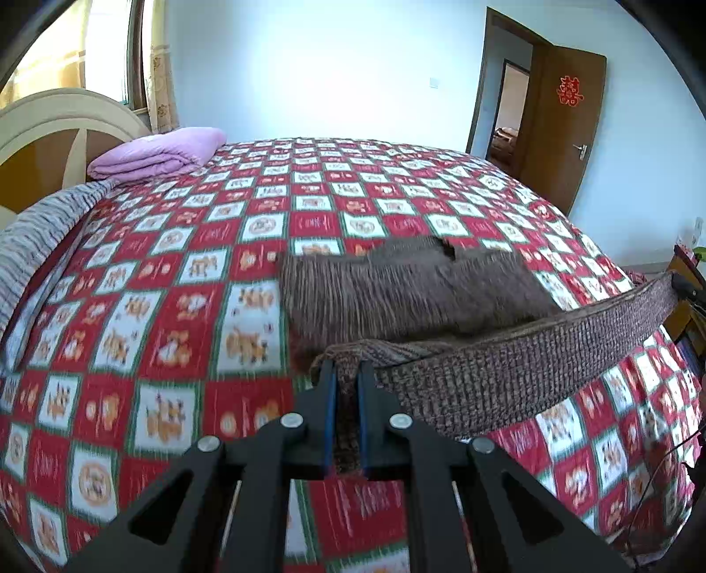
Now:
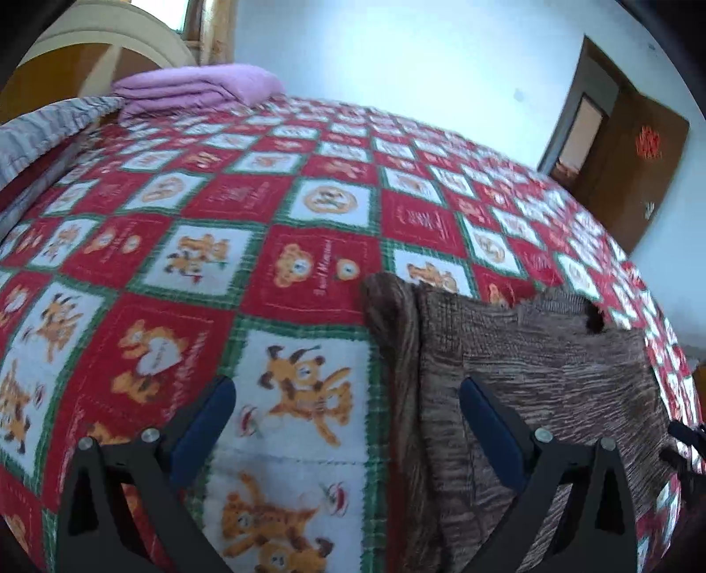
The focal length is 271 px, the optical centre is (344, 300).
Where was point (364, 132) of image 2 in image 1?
[287, 169]
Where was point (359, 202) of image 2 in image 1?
[277, 223]
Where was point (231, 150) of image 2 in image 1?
[201, 207]
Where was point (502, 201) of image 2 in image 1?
[389, 191]
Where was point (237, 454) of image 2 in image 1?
[232, 321]
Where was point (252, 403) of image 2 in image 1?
[236, 306]
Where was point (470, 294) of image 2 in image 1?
[339, 252]
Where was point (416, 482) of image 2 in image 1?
[296, 316]
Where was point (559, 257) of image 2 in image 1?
[429, 216]
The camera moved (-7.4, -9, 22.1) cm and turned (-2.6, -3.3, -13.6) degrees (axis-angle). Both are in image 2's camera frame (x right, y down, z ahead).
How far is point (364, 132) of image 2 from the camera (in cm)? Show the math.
Same point in image 1: (287, 169)
Lens distortion: too large to triangulate
Estimated depth ≈ 51.4 cm
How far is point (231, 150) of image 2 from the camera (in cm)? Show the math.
Same point in image 1: (201, 207)
Lens distortion: too large to triangulate
Estimated depth ≈ 32.9 cm
